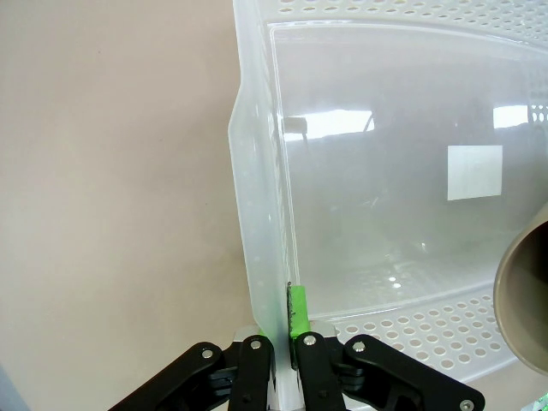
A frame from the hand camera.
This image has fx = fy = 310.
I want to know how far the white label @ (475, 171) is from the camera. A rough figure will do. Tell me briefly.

Seen from the camera, the white label @ (475, 171) lies at a depth of 18 centimeters.

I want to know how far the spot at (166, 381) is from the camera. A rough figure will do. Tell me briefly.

Seen from the camera, the spot at (166, 381) lies at a depth of 8 centimeters.

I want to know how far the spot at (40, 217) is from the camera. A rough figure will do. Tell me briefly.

Seen from the camera, the spot at (40, 217) lies at a depth of 22 centimeters.

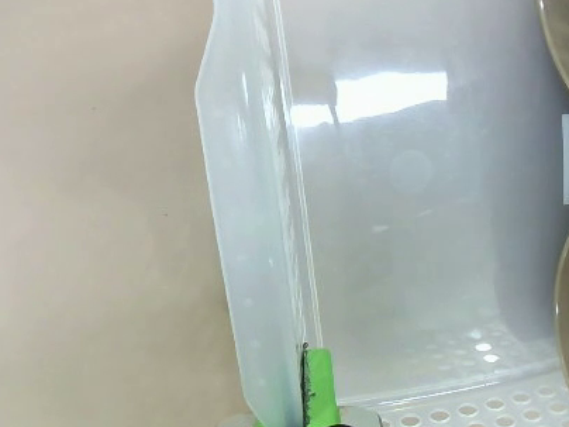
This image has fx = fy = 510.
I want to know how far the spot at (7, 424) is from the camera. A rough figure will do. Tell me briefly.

Seen from the camera, the spot at (7, 424) lies at a depth of 23 centimeters.

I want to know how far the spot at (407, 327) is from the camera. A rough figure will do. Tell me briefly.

Seen from the camera, the spot at (407, 327) lies at a depth of 20 centimeters.

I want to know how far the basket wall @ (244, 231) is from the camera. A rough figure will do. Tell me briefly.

Seen from the camera, the basket wall @ (244, 231) lies at a depth of 10 centimeters.

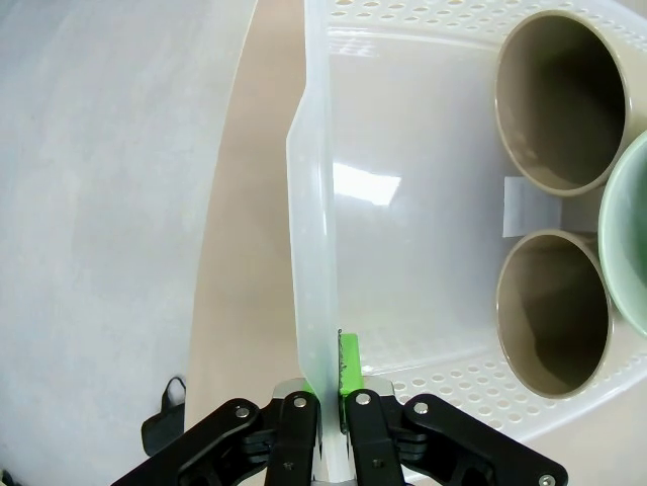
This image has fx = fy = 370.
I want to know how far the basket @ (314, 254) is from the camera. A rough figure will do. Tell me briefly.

Seen from the camera, the basket @ (314, 254) lies at a depth of 12 centimeters.

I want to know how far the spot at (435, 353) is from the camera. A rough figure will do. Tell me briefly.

Seen from the camera, the spot at (435, 353) lies at a depth of 22 centimeters.

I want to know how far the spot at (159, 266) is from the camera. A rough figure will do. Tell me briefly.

Seen from the camera, the spot at (159, 266) lies at a depth of 113 centimeters.

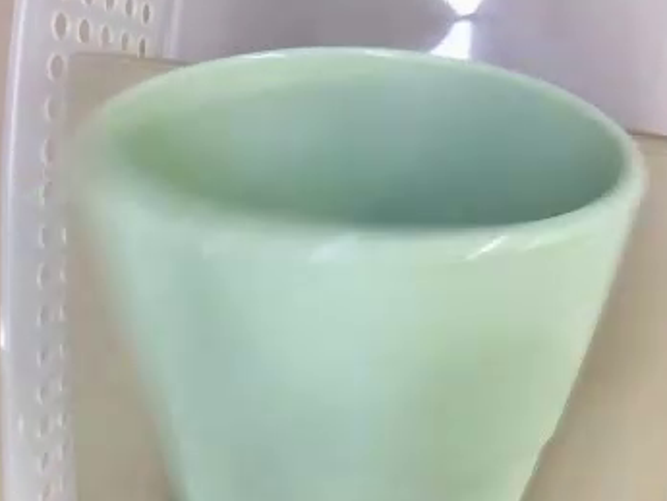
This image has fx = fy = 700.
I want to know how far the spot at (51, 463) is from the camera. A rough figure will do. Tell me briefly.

Seen from the camera, the spot at (51, 463) lies at a depth of 20 centimeters.

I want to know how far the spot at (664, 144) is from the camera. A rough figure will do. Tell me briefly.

Seen from the camera, the spot at (664, 144) lies at a depth of 14 centimeters.

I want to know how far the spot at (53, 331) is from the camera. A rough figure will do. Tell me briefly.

Seen from the camera, the spot at (53, 331) lies at a depth of 19 centimeters.

